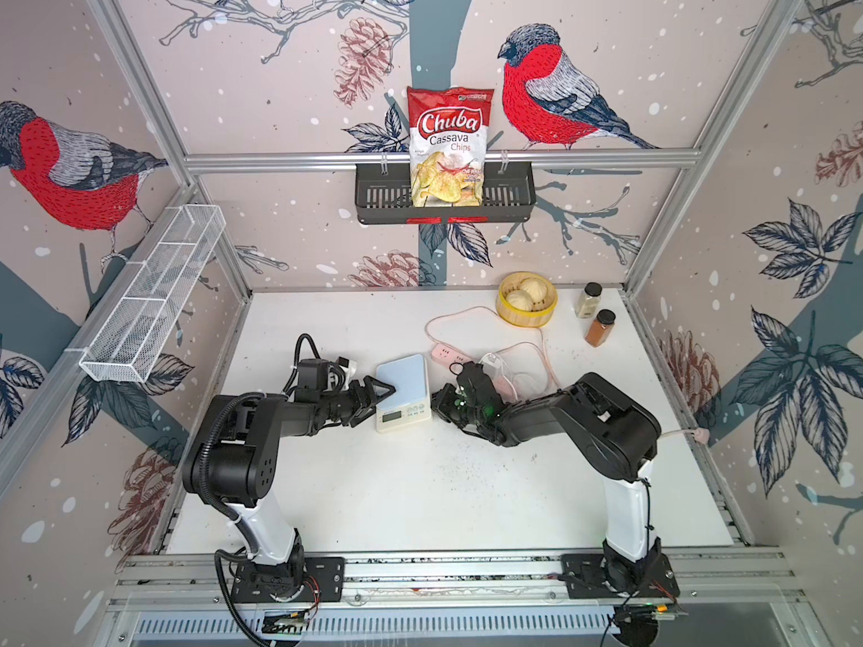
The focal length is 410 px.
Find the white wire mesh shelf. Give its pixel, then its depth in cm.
(140, 322), 74.5 cm
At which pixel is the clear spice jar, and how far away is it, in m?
(586, 308), 1.123 m
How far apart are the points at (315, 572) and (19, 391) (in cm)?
55.2
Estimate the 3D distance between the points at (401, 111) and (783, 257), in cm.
80.9
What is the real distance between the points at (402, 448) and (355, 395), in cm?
16.4
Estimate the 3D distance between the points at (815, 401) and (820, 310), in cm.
15.8
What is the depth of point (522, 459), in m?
0.891
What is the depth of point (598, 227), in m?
1.154
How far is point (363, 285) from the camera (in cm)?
126.4
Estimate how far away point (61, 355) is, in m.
0.635
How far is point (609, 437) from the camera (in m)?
0.536
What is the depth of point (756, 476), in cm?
82.6
